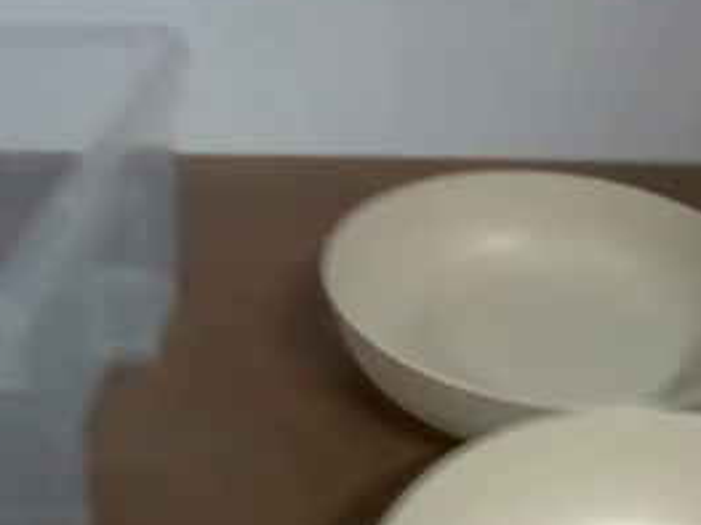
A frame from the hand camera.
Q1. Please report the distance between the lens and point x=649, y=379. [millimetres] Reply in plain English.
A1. Estimated at 398 millimetres.

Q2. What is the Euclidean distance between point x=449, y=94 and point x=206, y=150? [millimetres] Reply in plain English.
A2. It's about 181 millimetres.

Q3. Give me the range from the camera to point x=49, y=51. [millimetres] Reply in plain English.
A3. That's 414 millimetres.

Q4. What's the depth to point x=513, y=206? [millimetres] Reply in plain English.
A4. Estimated at 481 millimetres.

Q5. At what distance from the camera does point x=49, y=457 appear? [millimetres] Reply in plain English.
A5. 261 millimetres.

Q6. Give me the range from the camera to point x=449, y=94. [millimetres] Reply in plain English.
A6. 608 millimetres, roughly.

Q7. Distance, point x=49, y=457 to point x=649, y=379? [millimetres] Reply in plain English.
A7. Just about 266 millimetres.

